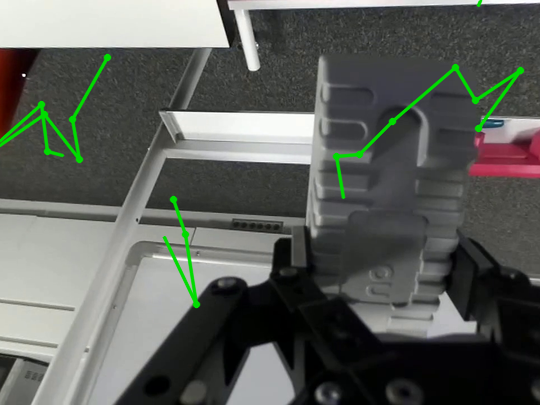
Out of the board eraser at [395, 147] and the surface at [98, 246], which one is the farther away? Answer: the surface at [98, 246]
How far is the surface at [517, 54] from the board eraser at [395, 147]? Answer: about 1.249m
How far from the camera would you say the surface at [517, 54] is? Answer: about 1.116m
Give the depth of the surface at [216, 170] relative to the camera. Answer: about 1.779m
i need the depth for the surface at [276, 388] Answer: about 0.516m
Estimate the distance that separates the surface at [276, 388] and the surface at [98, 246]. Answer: about 1.789m
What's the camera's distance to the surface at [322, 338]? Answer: about 0.090m
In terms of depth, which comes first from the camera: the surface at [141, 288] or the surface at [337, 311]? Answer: the surface at [337, 311]
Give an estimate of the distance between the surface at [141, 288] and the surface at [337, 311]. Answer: about 0.575m
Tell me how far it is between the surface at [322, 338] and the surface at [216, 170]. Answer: about 1.714m
